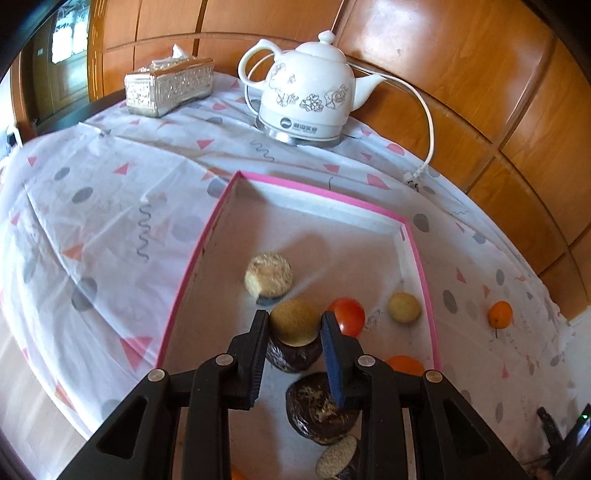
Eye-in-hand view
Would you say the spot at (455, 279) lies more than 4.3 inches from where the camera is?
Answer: yes
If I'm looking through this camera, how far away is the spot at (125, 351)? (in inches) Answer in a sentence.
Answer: That's 4.4 inches.
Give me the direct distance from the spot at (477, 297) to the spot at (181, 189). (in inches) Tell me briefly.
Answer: Close to 15.5 inches.
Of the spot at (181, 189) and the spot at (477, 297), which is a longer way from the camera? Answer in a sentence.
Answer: The spot at (477, 297) is further away.
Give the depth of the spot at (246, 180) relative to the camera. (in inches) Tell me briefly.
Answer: About 8.0 inches.
